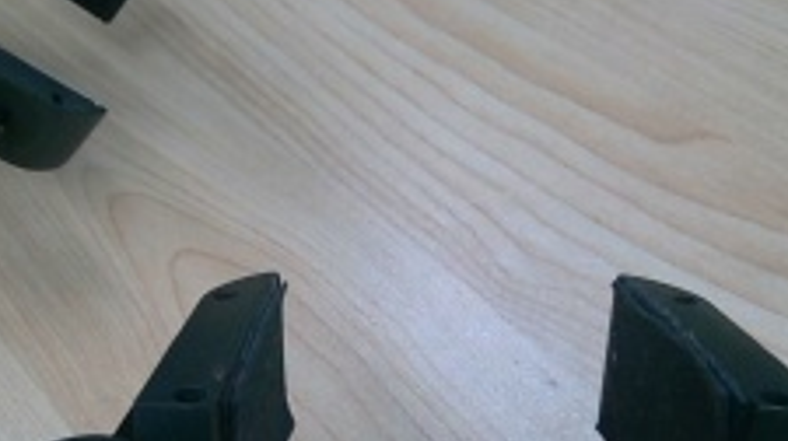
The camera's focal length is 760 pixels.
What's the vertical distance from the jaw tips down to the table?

58mm

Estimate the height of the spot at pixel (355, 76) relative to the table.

0mm

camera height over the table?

157mm

